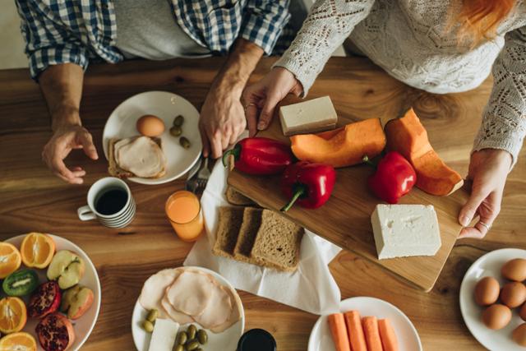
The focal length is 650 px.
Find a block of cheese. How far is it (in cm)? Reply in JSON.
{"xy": [405, 230], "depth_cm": 107.9}
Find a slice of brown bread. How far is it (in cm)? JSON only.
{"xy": [278, 242], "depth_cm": 133.4}
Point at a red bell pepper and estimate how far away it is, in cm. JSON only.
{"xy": [260, 156], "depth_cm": 114.1}
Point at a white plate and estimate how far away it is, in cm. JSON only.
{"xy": [168, 142], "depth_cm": 142.0}
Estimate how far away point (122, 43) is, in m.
1.502
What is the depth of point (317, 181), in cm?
109.9
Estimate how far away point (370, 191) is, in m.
1.155
